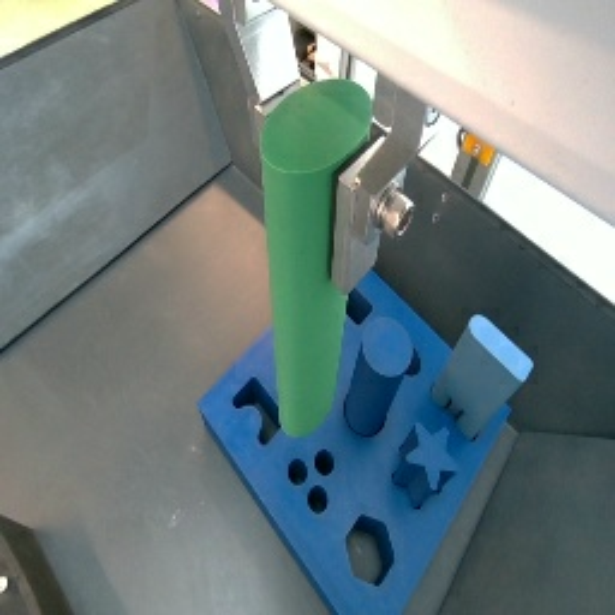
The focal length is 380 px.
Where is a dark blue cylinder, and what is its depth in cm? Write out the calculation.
Pixel: (385, 354)
Opposite edges: (364, 436), (393, 319)
Span in pixels = √((393 - 364)² + (436 - 319)²) = 121 px
Physical span ≈ 10.2 cm
Distance = focal length · physical span / span in pixels = 380 · 10.2 / 121 = 32.0 cm
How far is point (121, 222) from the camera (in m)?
0.513
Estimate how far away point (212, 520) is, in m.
0.378
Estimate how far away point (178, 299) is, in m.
0.489
